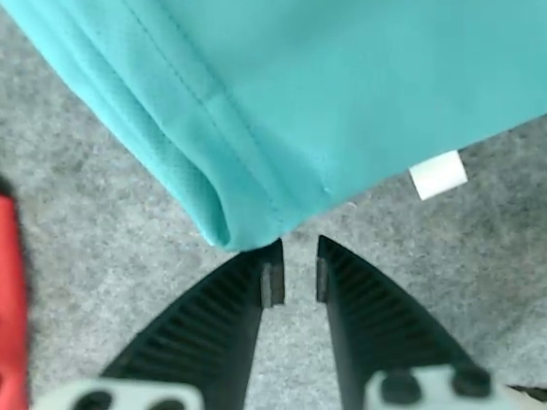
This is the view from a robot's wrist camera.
For the small white tag, the width is 15 mm.
